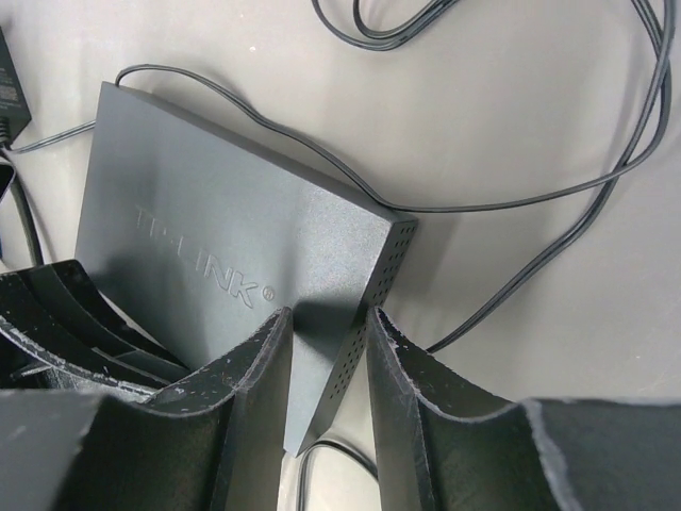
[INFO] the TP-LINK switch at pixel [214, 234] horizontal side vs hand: left
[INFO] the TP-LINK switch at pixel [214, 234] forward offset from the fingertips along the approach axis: 0.039 m
